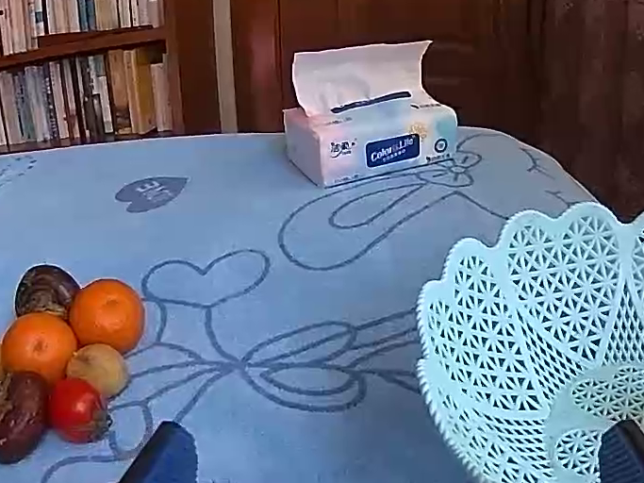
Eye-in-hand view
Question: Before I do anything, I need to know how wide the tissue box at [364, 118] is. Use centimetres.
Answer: 13.8

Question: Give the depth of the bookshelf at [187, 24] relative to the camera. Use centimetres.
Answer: 119.1

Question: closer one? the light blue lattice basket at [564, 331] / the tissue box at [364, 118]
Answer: light blue lattice basket

